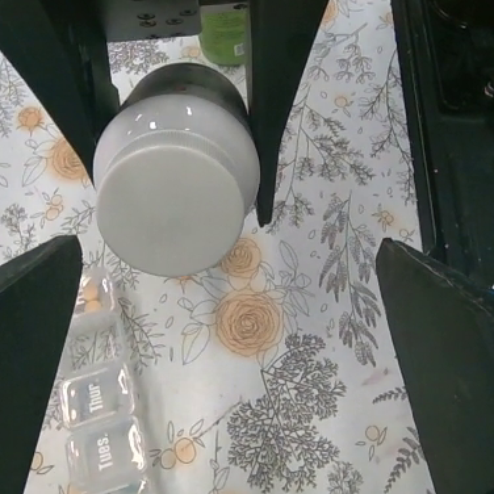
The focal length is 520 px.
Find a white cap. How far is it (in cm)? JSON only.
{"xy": [175, 164], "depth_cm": 12.6}
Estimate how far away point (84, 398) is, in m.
0.274
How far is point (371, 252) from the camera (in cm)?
32.1
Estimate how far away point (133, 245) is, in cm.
13.5
